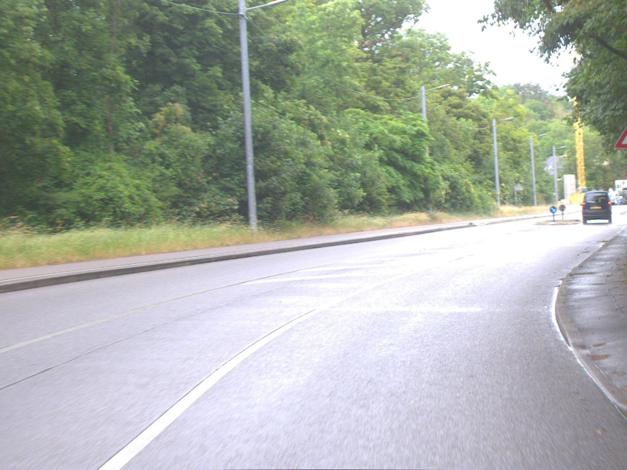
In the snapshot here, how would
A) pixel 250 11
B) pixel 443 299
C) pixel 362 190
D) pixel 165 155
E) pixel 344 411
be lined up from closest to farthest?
pixel 344 411 < pixel 443 299 < pixel 165 155 < pixel 250 11 < pixel 362 190

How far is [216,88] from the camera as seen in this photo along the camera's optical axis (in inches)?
2117

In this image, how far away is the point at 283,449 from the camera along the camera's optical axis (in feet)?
28.0

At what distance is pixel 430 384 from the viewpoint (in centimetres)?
1202

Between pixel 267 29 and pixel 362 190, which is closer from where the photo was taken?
pixel 267 29

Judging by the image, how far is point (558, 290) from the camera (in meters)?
23.6

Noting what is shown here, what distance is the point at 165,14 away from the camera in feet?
163

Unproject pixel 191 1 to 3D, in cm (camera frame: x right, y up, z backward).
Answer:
(-470, 892, -5169)

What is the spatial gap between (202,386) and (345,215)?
52.9 meters

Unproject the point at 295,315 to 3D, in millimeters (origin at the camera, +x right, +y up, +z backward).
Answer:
(-248, -1093, -18339)

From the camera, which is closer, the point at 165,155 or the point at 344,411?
the point at 344,411

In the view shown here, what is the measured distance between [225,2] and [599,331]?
37889 mm

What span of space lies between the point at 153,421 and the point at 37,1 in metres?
32.0

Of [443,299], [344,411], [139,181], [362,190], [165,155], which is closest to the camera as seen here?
[344,411]

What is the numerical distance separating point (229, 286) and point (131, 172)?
2083 centimetres

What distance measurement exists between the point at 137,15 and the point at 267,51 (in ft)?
33.2

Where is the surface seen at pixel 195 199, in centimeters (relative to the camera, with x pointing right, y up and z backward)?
(-425, 125, -4841)

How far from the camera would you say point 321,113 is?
6419 centimetres

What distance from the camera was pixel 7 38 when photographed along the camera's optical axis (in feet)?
127

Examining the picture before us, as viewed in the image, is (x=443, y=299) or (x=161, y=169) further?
(x=161, y=169)

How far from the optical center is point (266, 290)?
23.1 m

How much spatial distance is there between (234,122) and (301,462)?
43.1 m

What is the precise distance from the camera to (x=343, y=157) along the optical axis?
67.7 meters
